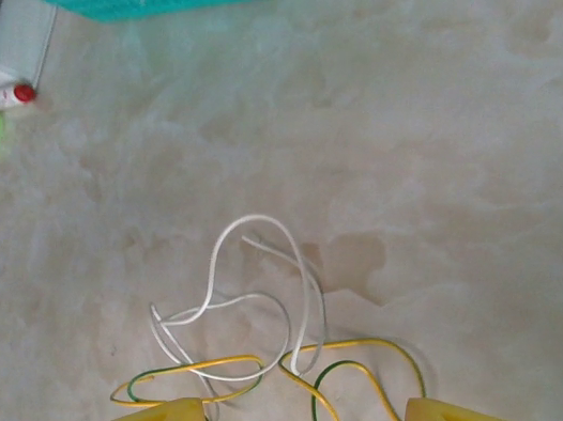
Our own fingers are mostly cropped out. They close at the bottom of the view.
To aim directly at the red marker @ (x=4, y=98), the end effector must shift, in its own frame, up.
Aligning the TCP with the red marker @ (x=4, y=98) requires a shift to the left.
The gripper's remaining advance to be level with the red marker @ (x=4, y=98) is 33.8 centimeters.
